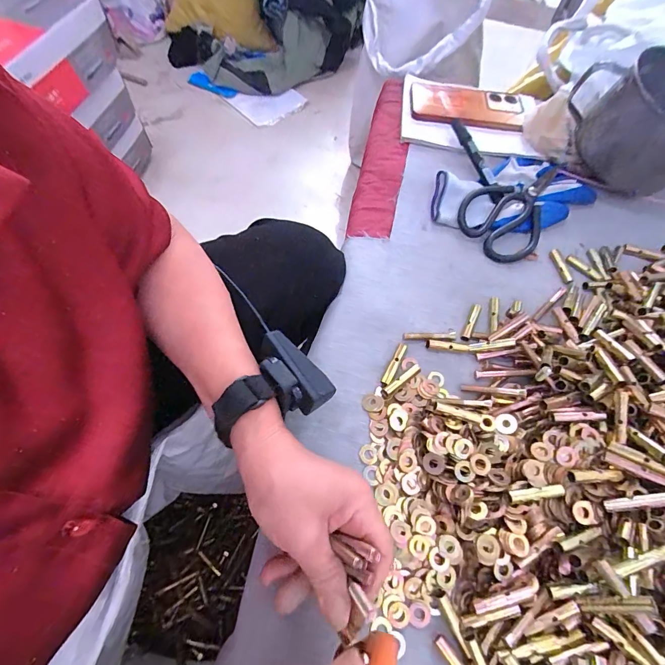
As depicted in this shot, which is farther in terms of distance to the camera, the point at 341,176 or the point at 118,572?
the point at 341,176

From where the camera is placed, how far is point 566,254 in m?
0.441

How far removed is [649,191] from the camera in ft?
1.463

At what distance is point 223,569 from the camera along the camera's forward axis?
20.60 inches

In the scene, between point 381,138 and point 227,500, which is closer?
point 381,138

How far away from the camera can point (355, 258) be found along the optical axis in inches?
16.29

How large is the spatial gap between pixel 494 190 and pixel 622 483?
0.329 m

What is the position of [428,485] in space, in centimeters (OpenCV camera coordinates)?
(8.0, 12.6, 30.9)

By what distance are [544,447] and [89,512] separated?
33.9cm

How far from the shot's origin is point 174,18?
3.487 ft

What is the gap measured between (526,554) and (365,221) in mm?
357

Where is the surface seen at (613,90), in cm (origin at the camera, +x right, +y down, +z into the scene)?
(32.3, -27.8, 42.8)

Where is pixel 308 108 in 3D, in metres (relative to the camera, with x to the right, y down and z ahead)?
(-0.073, -0.665, 1.106)

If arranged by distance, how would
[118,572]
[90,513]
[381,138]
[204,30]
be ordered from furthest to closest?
1. [204,30]
2. [381,138]
3. [118,572]
4. [90,513]

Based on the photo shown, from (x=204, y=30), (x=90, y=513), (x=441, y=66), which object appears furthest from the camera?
(x=204, y=30)

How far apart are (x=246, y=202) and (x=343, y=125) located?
358mm

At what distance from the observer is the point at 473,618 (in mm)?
279

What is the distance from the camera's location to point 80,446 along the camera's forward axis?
9.21 inches

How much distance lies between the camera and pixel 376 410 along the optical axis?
342mm

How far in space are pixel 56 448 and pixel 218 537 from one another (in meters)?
0.402

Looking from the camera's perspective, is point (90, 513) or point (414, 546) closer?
point (90, 513)

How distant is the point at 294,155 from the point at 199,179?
0.302 metres

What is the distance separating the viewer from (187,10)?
1034 millimetres
